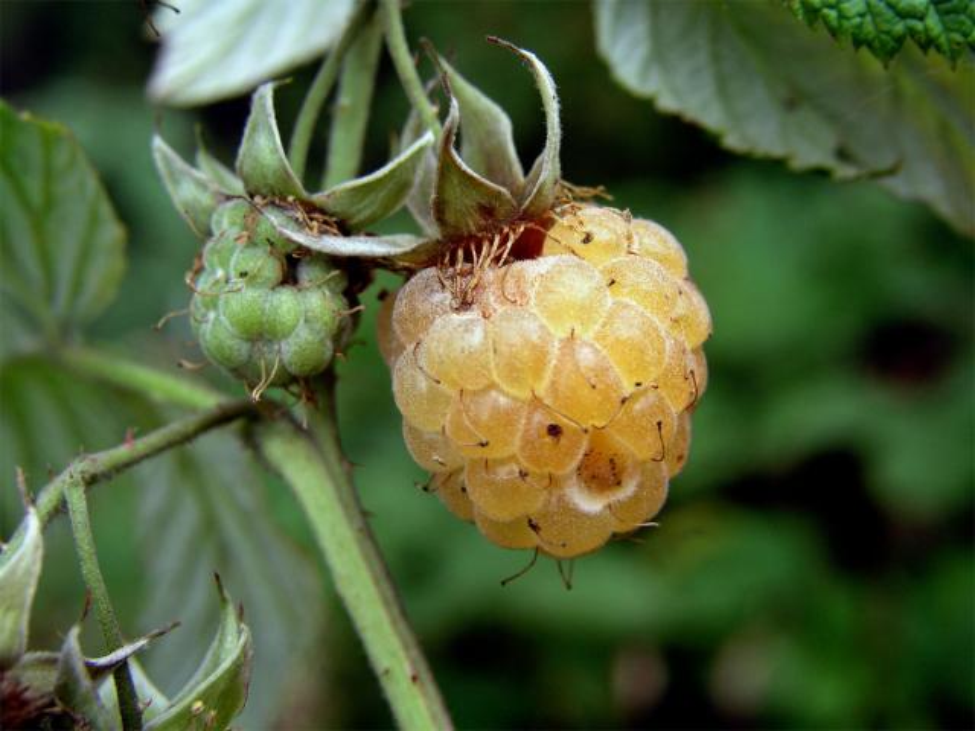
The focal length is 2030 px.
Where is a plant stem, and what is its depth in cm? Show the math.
Pixel: (134, 453)
Opposite edges: (37, 500), (250, 401)
Size in pixels = √((250 − 37)² + (500 − 401)²) = 235 px
Actual size ≈ 1.3 cm
Distance from the camera = focal length × actual size ÷ size in pixels = 2030 × 1.3 ÷ 235 = 11.2 cm
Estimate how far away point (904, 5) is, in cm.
12.3
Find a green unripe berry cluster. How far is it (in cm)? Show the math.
Pixel: (265, 300)
Opposite edges: (217, 209), (306, 376)
Size in pixels = √((306 − 217)² + (376 − 209)²) = 189 px
Actual size ≈ 1.1 cm
Distance from the camera = focal length × actual size ÷ size in pixels = 2030 × 1.1 ÷ 189 = 11.8 cm
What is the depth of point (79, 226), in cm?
15.1
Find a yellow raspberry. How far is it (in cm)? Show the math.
Pixel: (550, 375)
Opposite edges: (511, 545), (590, 204)
Size in pixels = √((590 − 511)² + (545 − 204)²) = 350 px
Actual size ≈ 1.9 cm
Distance from the camera = focal length × actual size ÷ size in pixels = 2030 × 1.9 ÷ 350 = 11.0 cm
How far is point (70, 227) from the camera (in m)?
0.15
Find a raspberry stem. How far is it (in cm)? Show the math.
Pixel: (352, 105)
Opposite edges: (334, 185), (374, 15)
Size in pixels = √((374 − 334)² + (185 − 15)²) = 175 px
Actual size ≈ 1.1 cm
Distance from the camera = focal length × actual size ÷ size in pixels = 2030 × 1.1 ÷ 175 = 12.8 cm
